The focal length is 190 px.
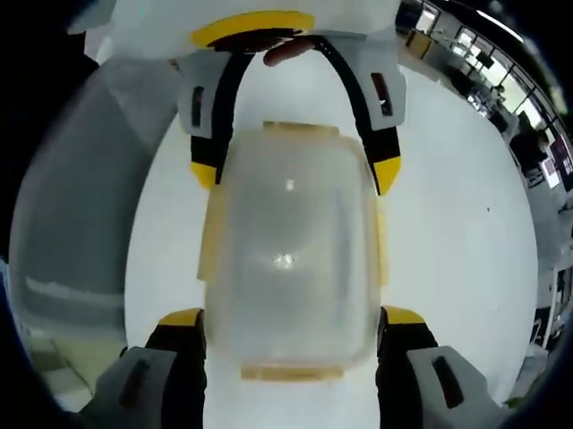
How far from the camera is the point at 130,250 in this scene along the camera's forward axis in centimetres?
17.0

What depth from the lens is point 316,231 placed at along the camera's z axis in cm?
14.9

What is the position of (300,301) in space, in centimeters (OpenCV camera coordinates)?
(0.8, 6.1, 13.3)

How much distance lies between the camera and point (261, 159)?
0.551ft

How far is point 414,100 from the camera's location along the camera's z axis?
0.292 metres

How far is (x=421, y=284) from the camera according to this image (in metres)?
0.175

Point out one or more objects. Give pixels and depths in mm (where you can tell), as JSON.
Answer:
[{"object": "container", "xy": [286, 249], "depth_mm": 144}, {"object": "side latches", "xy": [207, 246]}]

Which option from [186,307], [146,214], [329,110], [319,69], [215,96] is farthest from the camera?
[319,69]

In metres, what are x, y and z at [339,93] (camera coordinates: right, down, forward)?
(0.087, -0.219, 0.265)

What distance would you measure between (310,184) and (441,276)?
0.677 feet

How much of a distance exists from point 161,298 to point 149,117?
29.1 centimetres

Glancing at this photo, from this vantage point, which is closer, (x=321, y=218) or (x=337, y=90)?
(x=321, y=218)

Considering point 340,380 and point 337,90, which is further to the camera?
point 337,90

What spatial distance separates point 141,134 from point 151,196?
13.6 centimetres

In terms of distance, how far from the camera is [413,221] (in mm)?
198

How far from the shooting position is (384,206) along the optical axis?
201 mm

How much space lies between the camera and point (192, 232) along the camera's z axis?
0.182m

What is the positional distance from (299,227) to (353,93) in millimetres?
104
